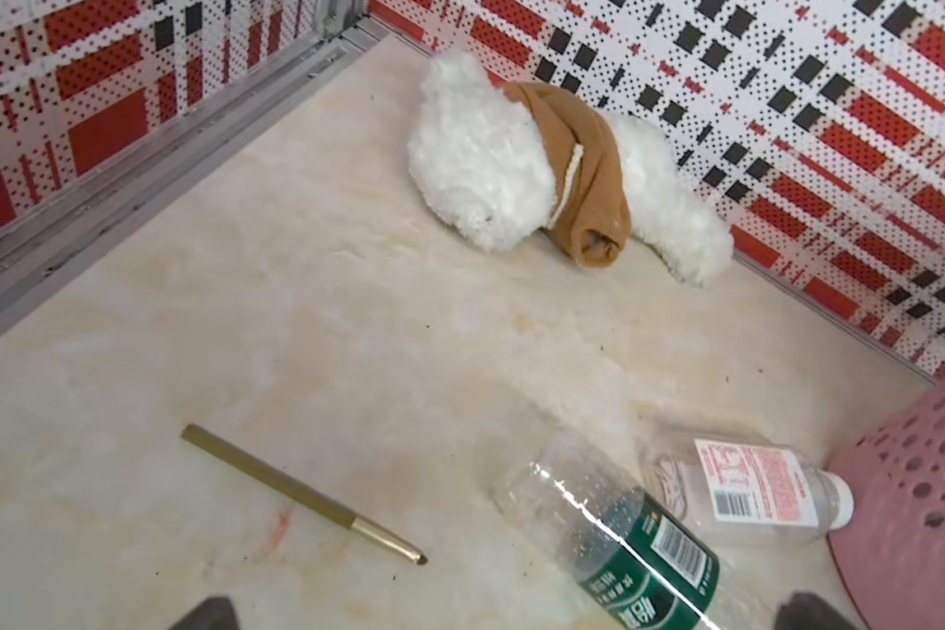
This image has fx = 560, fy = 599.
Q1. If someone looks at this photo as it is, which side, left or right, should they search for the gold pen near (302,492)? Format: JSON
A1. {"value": "left"}

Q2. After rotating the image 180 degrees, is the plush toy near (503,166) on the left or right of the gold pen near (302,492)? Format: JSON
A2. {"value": "left"}

